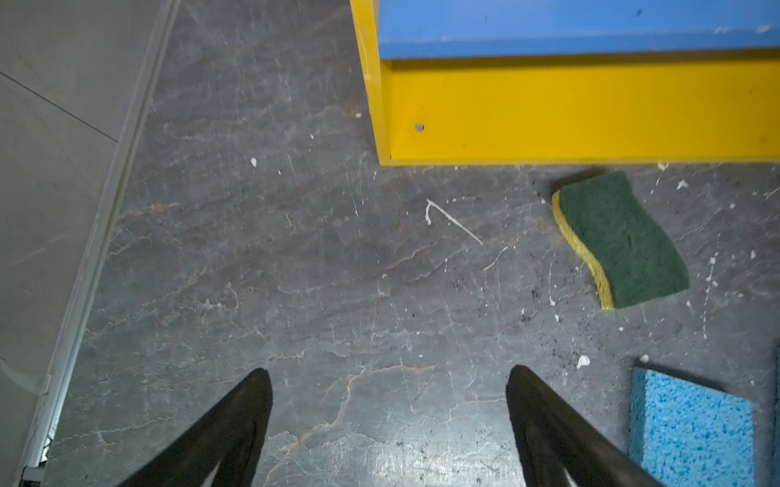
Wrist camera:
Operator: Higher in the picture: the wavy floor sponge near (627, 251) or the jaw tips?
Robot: The wavy floor sponge near (627, 251).
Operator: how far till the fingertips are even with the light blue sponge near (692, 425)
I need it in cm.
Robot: 6.3 centimetres.
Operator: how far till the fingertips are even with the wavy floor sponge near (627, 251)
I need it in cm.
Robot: 14.5 centimetres.
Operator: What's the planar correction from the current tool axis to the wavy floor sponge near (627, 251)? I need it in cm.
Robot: Right 21.0 centimetres, then down 3.4 centimetres.
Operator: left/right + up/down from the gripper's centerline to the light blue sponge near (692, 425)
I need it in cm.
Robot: Right 23.5 centimetres, then down 13.2 centimetres.
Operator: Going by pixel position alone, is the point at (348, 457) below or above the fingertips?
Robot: Below.
